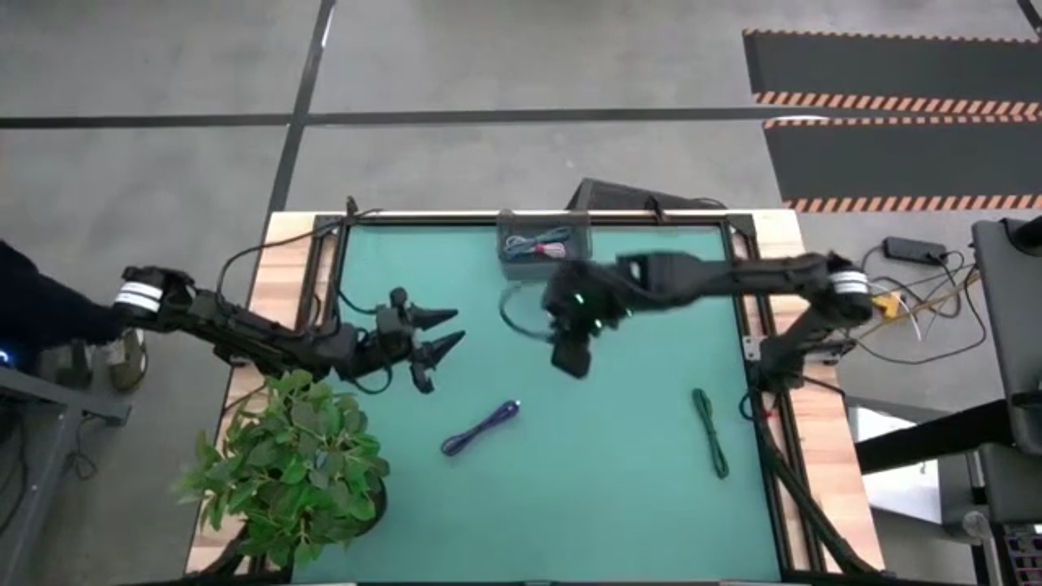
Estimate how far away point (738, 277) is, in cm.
65.7
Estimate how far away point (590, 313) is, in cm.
76.1
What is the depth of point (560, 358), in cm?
75.5
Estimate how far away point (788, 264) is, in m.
0.654
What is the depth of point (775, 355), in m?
0.898
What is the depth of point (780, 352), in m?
0.883
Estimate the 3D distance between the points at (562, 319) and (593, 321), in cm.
4.7
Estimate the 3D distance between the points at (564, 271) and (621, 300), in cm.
8.9
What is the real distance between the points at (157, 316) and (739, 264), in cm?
79.6
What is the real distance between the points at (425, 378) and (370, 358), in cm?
10.7
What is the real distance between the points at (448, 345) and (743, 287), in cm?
45.9
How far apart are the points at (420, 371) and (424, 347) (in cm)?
4.4
